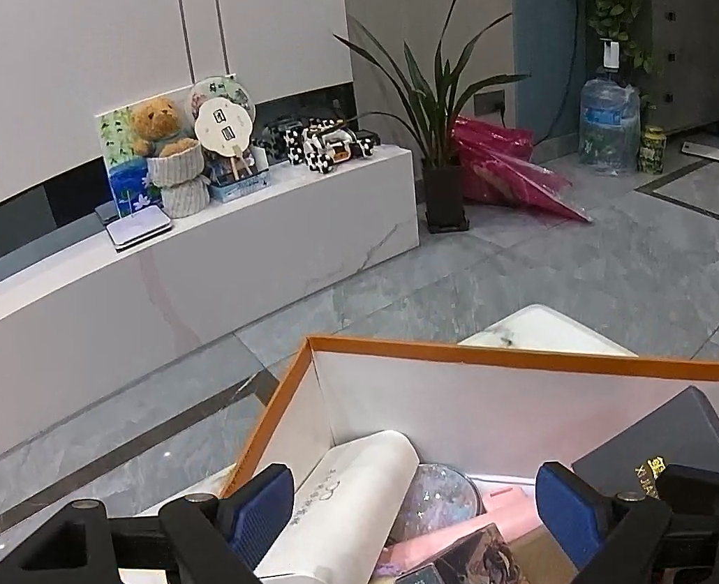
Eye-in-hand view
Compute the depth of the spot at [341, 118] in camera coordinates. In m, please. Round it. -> 1.55 m
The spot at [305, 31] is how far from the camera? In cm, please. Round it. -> 137 cm
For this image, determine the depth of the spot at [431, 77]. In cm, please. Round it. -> 166 cm
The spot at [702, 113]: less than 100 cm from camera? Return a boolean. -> false
